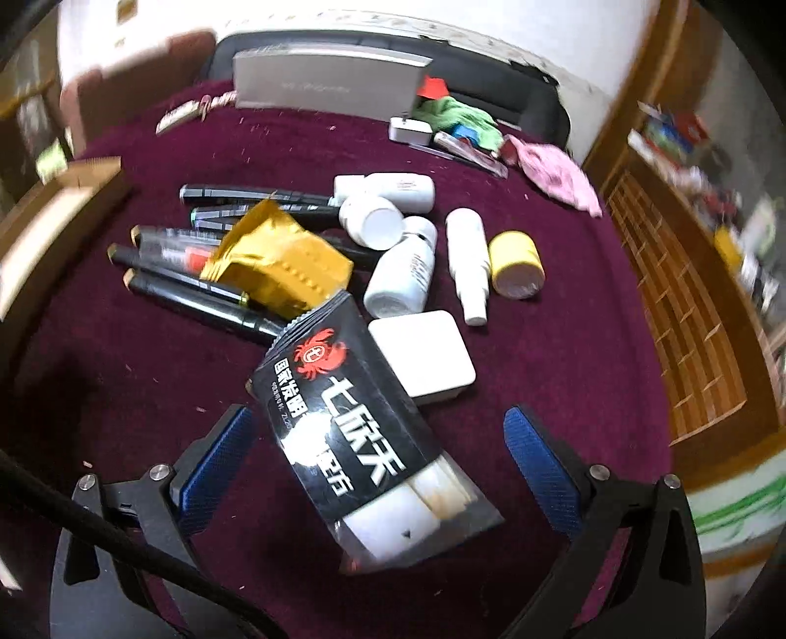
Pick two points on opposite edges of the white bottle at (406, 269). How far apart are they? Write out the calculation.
Physical size ≈ 3.2 cm
Edge pixels: (378, 262), (431, 275)
Apparent size = √((431 − 378)² + (275 − 262)²) = 55 px
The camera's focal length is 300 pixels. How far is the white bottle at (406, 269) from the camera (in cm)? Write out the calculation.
Distance = focal length × physical size ÷ apparent size = 300 × 3.2 ÷ 55 = 17.5 cm
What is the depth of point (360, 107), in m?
0.346
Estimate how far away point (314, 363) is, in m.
0.125
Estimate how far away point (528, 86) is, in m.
0.927
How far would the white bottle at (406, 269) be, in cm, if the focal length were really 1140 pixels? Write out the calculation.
Distance = focal length × physical size ÷ apparent size = 1140 × 3.2 ÷ 55 = 66.3 cm
